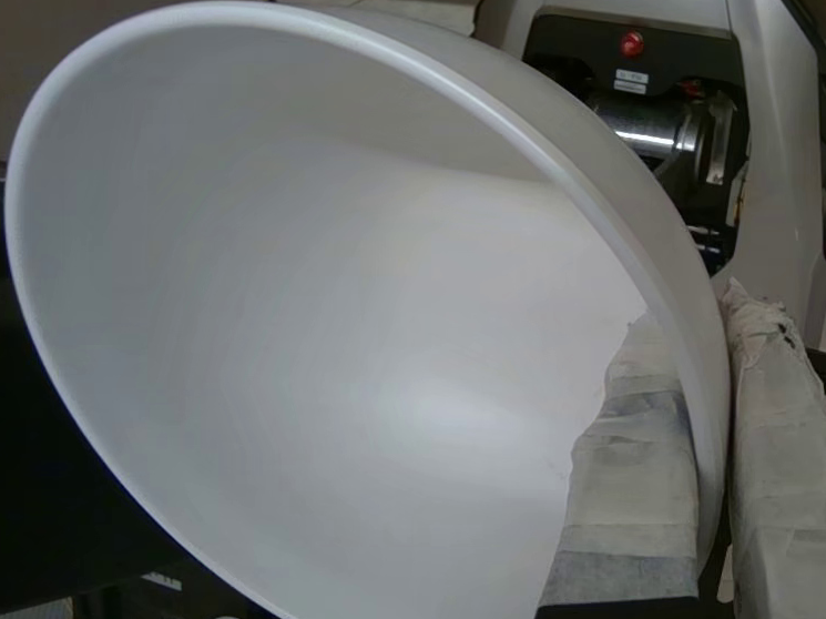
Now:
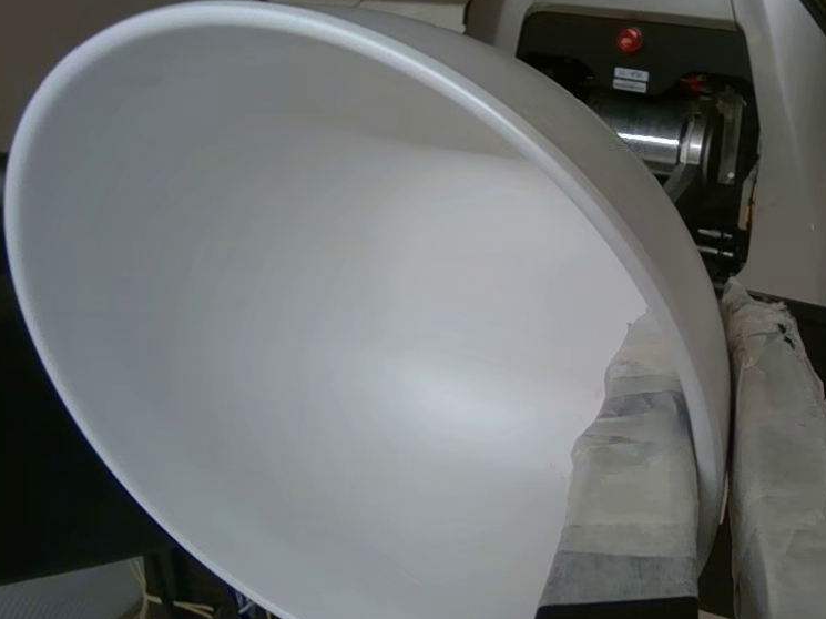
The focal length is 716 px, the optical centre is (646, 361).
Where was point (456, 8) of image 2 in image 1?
[465, 9]
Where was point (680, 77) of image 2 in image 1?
[676, 81]
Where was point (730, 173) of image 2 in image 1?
[719, 173]
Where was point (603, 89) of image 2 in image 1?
[604, 90]
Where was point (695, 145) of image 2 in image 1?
[688, 145]
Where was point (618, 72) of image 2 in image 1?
[619, 74]
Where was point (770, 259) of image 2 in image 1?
[755, 259]
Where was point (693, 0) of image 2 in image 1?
[692, 10]
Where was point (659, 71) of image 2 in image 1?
[657, 74]
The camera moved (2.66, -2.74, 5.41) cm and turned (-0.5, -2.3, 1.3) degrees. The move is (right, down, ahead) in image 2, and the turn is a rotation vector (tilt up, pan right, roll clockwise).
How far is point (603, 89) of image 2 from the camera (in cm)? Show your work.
Match in image 1: (604, 90)
Lens distortion: small
Corrected for the turn = (604, 90) rotated by (0.5, 2.3, -1.3) degrees = (626, 84)
Disparity in x = 626 - 603 = 23 px
Pixels from centre = 626 - 646 = -20 px
Depth = (focal length · move right - pixels from centre · move ahead) / disparity = (716 · 2.66 - (-20) · 5.41) / 23 = (1904.56 - (-108.2)) / 23 = 2012.76 / 23 = 87.5 cm
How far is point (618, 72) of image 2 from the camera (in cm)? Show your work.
Match in image 1: (619, 74)
Lens distortion: small
Corrected for the turn = (619, 74) rotated by (0.5, 2.3, -1.3) degrees = (641, 67)
Disparity in x = 641 - 618 = 23 px
Pixels from centre = 641 - 646 = -5 px
Depth = (focal length · move right - pixels from centre · move ahead) / disparity = (716 · 2.66 - (-5) · 5.41) / 23 = (1904.56 - (-27.05)) / 23 = 1931.61 / 23 = 84.0 cm
